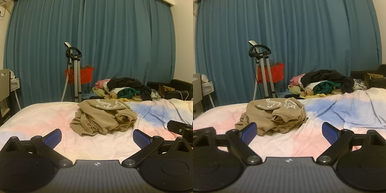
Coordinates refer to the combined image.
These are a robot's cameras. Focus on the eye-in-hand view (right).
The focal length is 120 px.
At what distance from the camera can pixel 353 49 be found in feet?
4.87

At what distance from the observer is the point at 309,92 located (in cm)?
126.4

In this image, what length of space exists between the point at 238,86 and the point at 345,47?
5.392ft

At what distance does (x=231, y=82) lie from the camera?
5.607 feet

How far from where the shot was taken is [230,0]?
134.5cm

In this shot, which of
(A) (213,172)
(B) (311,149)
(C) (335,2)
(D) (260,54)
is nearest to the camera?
(A) (213,172)

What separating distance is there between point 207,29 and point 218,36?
12.95 inches

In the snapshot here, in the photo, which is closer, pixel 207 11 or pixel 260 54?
pixel 260 54

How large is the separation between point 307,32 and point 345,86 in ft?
2.90

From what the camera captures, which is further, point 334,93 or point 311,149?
point 334,93

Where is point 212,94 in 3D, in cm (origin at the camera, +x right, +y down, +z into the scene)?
(-127.5, -3.9, 174.7)

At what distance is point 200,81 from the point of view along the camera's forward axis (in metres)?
1.26

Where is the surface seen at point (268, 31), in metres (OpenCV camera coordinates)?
(-0.285, -0.880, 1.468)

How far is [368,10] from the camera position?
1237 mm

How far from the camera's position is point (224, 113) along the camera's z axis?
59.0 centimetres

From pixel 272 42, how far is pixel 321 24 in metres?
0.72

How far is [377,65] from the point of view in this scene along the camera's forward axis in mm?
1537
